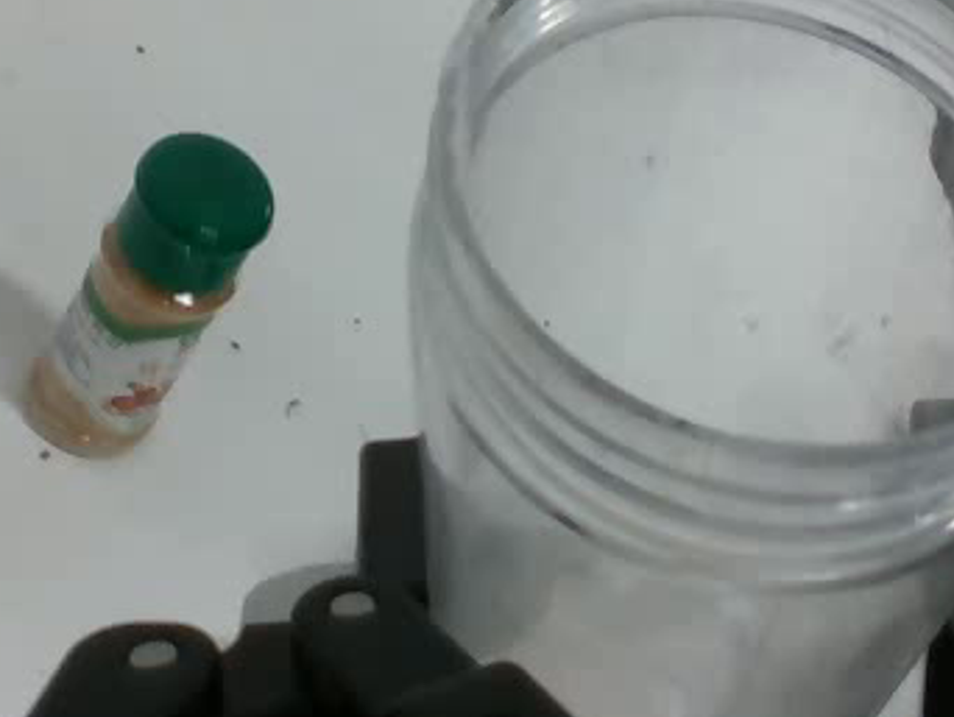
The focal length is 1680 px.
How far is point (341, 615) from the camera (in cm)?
14.2
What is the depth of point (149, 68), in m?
0.58
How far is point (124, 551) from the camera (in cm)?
46.2
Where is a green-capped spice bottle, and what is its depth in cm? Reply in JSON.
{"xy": [193, 216], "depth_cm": 40.8}
